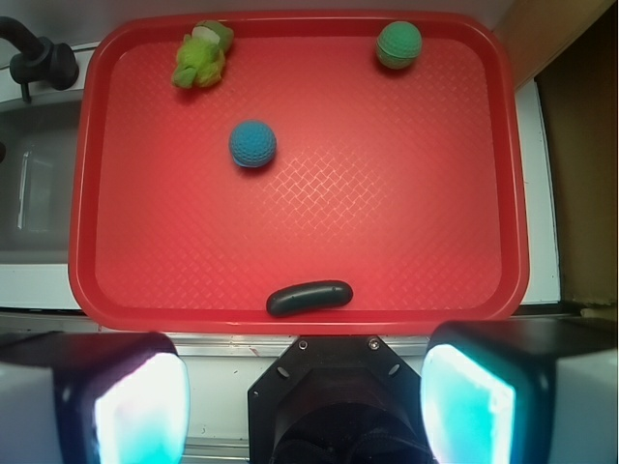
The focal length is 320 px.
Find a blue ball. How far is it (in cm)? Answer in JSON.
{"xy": [252, 143], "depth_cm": 28.6}
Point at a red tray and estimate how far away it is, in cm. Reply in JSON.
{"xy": [300, 246], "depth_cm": 30.2}
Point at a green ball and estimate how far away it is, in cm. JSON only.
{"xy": [398, 45], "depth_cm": 29.0}
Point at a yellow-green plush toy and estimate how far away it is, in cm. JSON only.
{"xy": [201, 55], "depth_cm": 30.0}
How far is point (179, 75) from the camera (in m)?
0.300
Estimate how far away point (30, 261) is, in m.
0.322
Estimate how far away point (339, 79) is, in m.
0.318
